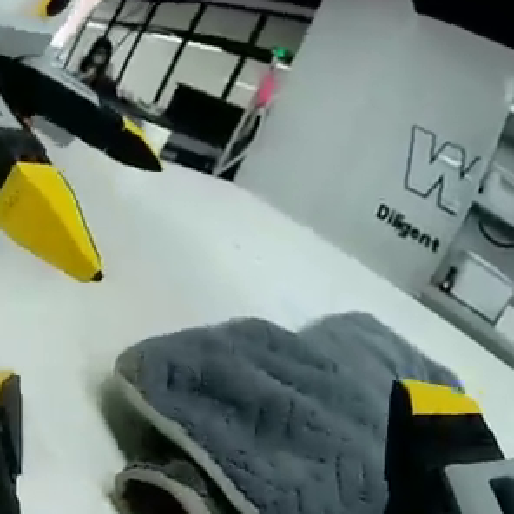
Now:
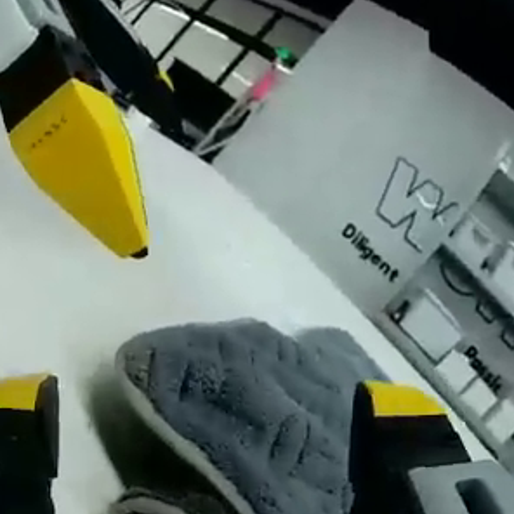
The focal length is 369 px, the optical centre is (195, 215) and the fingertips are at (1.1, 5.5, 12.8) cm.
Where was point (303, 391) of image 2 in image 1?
[292, 372]
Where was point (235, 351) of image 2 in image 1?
[217, 346]
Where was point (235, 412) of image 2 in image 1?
[218, 396]
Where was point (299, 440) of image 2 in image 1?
[281, 415]
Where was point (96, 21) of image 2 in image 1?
[55, 97]
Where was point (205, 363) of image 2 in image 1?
[188, 358]
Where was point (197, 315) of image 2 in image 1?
[199, 319]
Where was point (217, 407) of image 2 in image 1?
[201, 393]
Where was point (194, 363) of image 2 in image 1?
[176, 360]
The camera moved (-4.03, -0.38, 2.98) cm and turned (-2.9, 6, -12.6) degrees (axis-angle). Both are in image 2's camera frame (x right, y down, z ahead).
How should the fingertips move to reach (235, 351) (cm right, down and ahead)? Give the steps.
Match in image 1: (217, 346)
Lens distortion: small
Without the rotation = (217, 346) rotated by (2.9, -6, 12.6) degrees = (152, 323)
Parallax in x = 152 - 235 = -83 px
Pixels from centre = 152 - 195 = -43 px
Depth = (focal length * move right - pixels from centre * move ahead) / parallax = (369 * (-4.03) - (-43) * 2.98) / (-83) = (-1487.07 - (-128.14)) / (-83) = -1358.93 / (-83) = 16.4 cm
Right of the camera: about 1.9 cm
Down from the camera: about 6.4 cm
From the fingertips = (right, down, depth) - fingertips = (1.9, 6.4, 16.4) - (1.1, 5.5, 12.8) = (0.8, 0.9, 3.6) cm
Between the fingers? no
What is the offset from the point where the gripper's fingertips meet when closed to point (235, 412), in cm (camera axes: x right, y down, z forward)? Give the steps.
Match in image 1: (218, 396)
Lens distortion: large, but it mostly cancels out here
Without the rotation = (218, 396) rotated by (2.9, -6, 12.6) degrees = (142, 371)
Parallax in x = 142 - 235 = -93 px
Pixels from centre = 142 - 195 = -53 px
Depth = (focal length * move right - pixels from centre * move ahead) / parallax = (369 * (-4.03) - (-53) * 2.98) / (-93) = (-1487.07 - (-157.94)) / (-93) = -1329.13 / (-93) = 14.3 cm
Right of the camera: about 1.7 cm
Down from the camera: about 8.5 cm
From the fingertips = (right, down, depth) - fingertips = (1.7, 8.5, 14.3) - (1.1, 5.5, 12.8) = (0.6, 3.0, 1.5) cm
Between the fingers? no
